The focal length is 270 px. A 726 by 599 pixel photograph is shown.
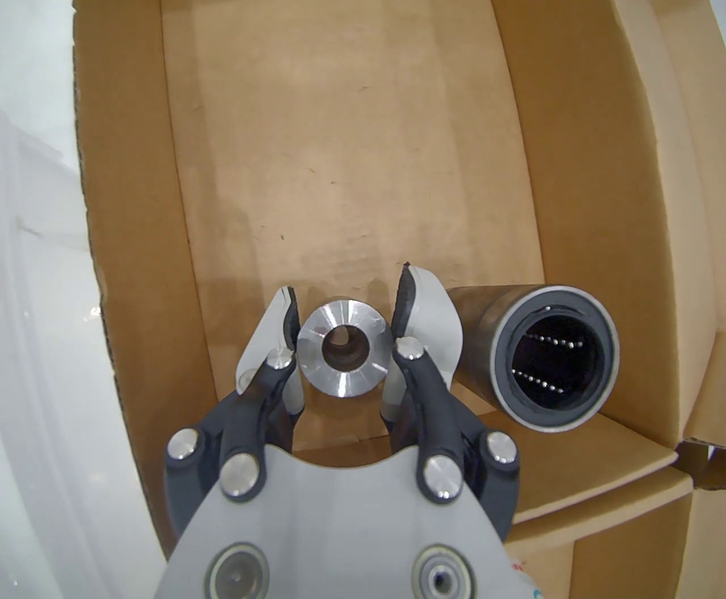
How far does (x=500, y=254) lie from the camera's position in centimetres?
15.8

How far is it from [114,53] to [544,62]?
0.677ft

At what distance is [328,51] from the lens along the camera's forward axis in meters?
0.149

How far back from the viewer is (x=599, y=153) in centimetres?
11.7

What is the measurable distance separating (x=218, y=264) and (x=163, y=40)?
0.435 feet

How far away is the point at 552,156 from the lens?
0.141 meters

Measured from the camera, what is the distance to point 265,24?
146 millimetres

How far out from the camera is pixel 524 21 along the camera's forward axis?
0.137 meters

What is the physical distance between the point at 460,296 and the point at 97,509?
0.802 ft

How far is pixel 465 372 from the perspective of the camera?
0.350ft

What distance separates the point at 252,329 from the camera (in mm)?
150

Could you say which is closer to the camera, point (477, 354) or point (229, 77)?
point (477, 354)

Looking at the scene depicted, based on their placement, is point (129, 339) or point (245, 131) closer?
point (129, 339)

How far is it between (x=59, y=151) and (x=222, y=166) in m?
0.095

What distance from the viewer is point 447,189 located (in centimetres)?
15.5

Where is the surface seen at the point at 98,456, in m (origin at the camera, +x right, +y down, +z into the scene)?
(-0.148, 0.098, 0.150)

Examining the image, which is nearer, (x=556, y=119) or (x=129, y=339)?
(x=129, y=339)

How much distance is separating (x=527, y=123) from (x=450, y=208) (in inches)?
2.74

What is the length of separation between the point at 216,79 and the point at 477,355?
191 millimetres

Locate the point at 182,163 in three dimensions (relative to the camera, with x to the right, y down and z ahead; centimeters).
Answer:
(-9.1, -6.9, 14.5)

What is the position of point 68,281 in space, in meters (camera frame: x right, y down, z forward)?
(-0.159, -0.005, 0.146)
